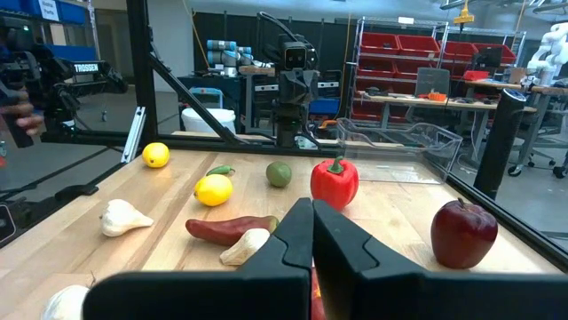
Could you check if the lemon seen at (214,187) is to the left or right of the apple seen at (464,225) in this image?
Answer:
Left.
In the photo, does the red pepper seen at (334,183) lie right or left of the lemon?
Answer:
Right.
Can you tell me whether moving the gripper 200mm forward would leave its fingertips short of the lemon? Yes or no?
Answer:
Yes.
